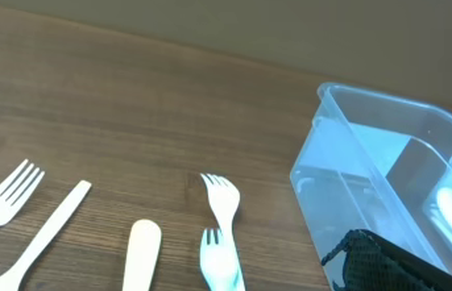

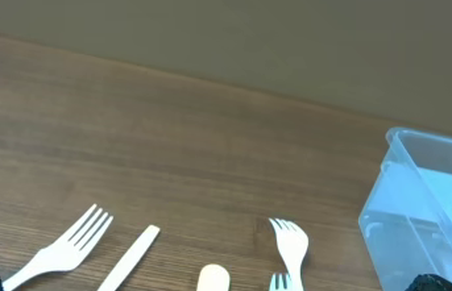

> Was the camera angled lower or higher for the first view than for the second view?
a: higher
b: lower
b
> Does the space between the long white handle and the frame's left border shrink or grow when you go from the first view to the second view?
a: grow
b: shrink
a
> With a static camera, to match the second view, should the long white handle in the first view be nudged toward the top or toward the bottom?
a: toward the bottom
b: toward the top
a
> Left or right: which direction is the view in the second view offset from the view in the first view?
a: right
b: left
b
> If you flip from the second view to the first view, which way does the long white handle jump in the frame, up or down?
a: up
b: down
a
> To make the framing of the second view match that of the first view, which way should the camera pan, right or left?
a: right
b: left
a
